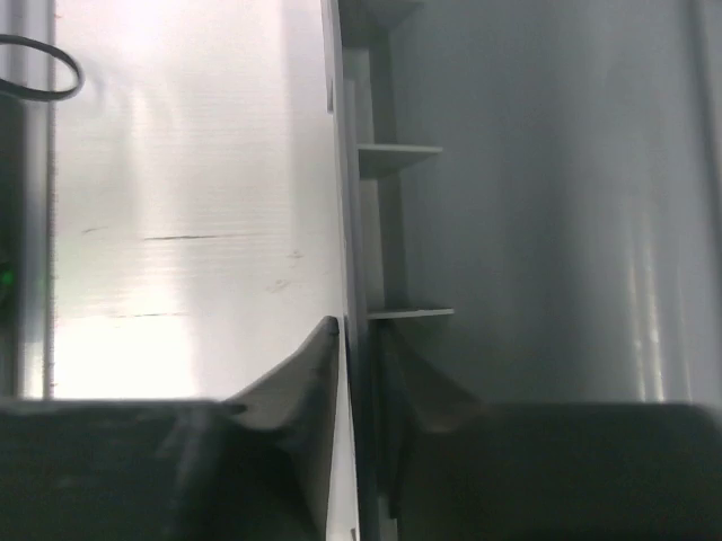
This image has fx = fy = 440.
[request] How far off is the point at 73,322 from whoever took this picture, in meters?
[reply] about 0.221 meters
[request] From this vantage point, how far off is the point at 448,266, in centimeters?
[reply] about 17.0 centimeters
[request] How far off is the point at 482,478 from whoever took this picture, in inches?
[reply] about 1.3 inches
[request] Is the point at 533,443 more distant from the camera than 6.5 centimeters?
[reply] no
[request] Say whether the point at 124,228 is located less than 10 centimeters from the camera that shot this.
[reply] no
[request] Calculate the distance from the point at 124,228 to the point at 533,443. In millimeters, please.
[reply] about 247 millimeters
